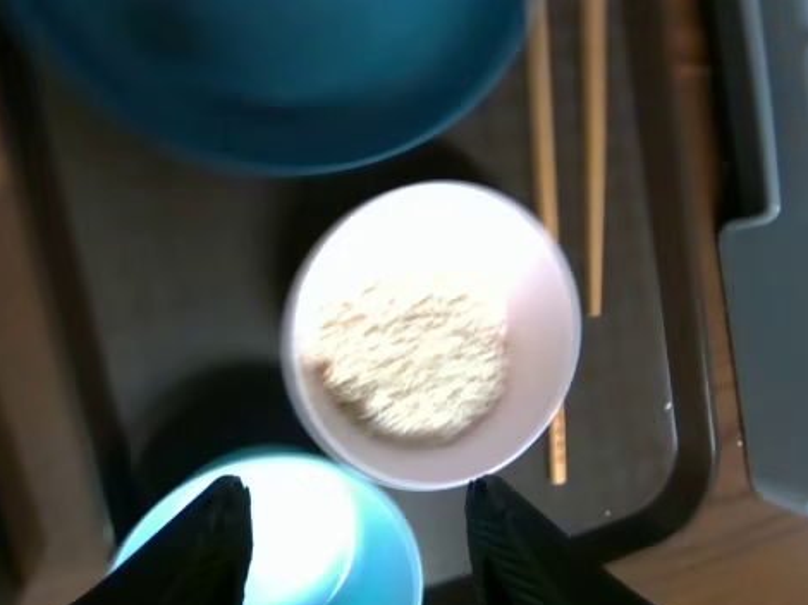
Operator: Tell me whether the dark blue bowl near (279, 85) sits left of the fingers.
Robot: yes
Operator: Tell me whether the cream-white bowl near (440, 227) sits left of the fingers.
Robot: no
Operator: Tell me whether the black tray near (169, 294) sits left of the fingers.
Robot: yes
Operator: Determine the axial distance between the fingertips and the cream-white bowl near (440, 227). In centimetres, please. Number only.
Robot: 15.8
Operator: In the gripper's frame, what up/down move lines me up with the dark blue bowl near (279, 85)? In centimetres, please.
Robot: up: 5.2
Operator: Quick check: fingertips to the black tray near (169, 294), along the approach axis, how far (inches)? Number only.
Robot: 5.6
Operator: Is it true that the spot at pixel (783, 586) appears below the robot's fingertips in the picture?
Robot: yes
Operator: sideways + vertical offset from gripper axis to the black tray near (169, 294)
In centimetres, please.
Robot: left: 7.8 / down: 2.7
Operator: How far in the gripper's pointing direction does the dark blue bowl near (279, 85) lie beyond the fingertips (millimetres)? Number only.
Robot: 185
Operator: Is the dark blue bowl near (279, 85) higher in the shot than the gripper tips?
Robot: yes
